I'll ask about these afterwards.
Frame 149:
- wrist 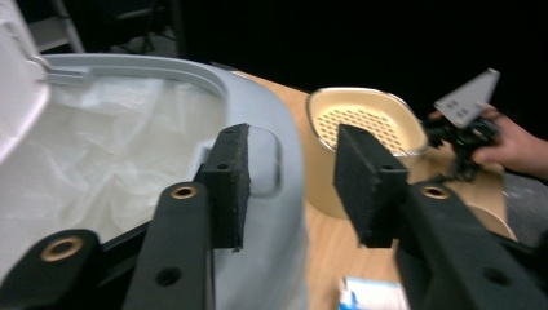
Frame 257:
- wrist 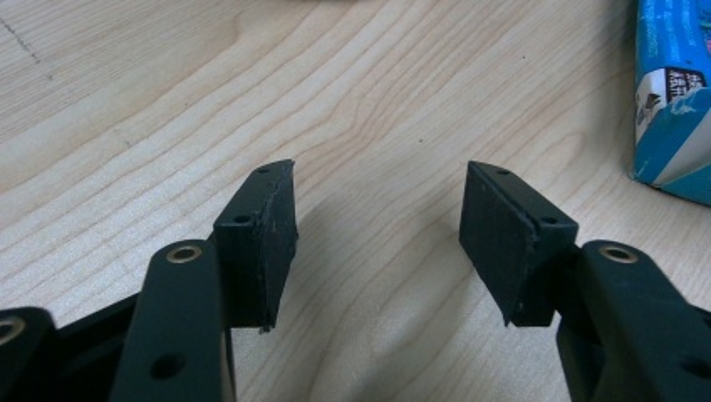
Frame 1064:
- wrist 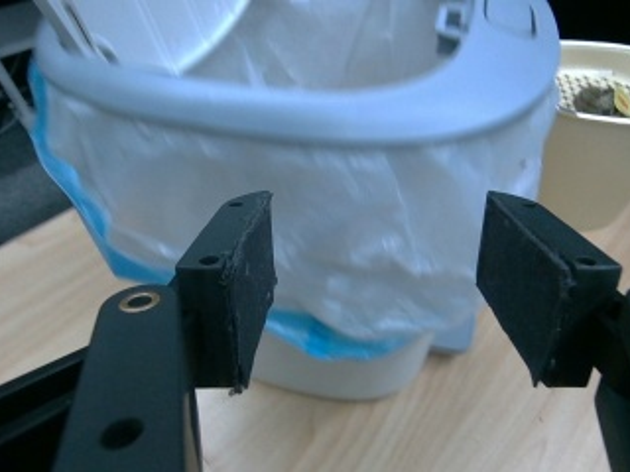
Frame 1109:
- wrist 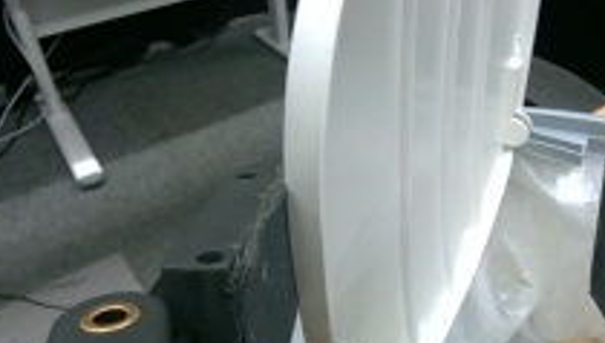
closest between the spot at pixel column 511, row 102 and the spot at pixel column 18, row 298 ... The spot at pixel column 511, row 102.
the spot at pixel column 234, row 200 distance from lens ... 9.8 cm.
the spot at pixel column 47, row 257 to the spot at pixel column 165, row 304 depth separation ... 149.1 cm.
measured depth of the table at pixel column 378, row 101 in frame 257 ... 13.3 cm.
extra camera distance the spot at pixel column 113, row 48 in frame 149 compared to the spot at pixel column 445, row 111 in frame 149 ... 176.2 cm.
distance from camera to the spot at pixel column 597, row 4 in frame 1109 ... 124.3 cm.
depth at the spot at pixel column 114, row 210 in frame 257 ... 11.1 cm.
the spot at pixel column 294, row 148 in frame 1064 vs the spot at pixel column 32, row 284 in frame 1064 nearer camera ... The spot at pixel column 294, row 148 in frame 1064.
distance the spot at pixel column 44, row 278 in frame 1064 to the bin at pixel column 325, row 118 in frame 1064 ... 38.8 cm.
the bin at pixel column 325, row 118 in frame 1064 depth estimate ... 12.8 cm.
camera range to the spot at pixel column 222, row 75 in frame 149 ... 16.9 cm.
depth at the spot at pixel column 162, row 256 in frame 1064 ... 17.4 cm.
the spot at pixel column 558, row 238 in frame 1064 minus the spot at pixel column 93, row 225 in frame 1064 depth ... -9.8 cm.
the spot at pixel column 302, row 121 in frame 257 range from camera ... 12.8 cm.
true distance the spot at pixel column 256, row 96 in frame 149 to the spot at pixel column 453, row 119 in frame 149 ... 35.4 cm.
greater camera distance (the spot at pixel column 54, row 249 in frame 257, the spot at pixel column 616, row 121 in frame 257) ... The spot at pixel column 616, row 121 in frame 257.
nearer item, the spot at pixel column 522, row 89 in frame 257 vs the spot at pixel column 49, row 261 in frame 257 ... The spot at pixel column 49, row 261 in frame 257.
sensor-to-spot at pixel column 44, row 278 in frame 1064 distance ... 41.3 cm.
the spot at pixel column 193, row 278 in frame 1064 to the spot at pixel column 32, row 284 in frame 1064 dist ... 40.8 cm.
